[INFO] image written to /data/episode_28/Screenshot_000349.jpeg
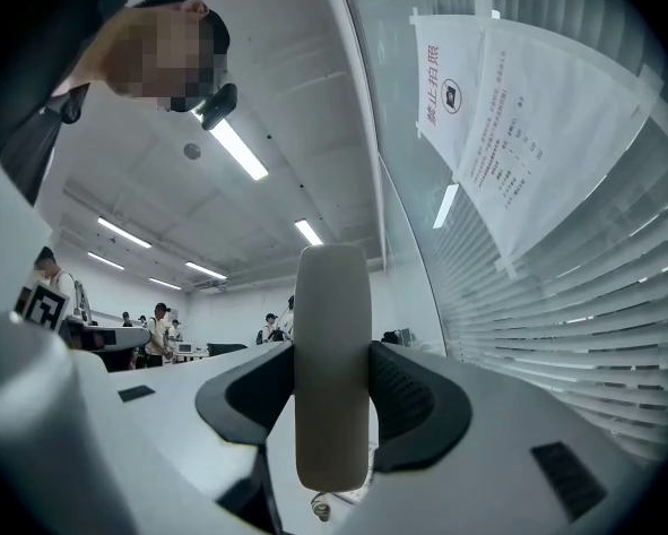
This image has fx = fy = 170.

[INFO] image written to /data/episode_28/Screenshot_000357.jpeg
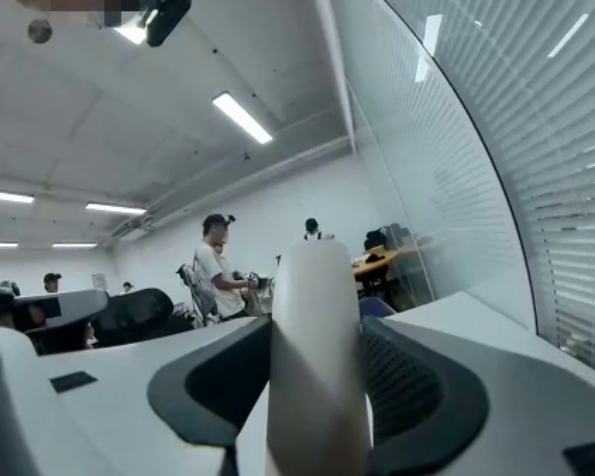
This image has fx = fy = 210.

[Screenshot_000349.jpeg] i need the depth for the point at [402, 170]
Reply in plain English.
Roughly 72.4 cm from the viewpoint.

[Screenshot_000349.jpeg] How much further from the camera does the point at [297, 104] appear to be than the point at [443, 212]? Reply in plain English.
About 108.0 cm.

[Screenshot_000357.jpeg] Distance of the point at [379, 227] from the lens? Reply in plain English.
It's 396.1 cm away.

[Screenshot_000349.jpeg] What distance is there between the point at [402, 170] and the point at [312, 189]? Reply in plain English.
Roughly 248.8 cm in a straight line.

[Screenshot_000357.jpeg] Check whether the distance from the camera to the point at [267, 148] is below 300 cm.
no

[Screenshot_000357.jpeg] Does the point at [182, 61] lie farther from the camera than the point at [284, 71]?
no

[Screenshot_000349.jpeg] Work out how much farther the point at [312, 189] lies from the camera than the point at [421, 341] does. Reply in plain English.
Roughly 174.4 cm farther from the camera.

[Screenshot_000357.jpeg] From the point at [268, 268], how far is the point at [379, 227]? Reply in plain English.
246.5 cm

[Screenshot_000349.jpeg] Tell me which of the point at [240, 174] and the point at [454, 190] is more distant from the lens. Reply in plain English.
It's the point at [240, 174].

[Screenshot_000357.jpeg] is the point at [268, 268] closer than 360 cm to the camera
no

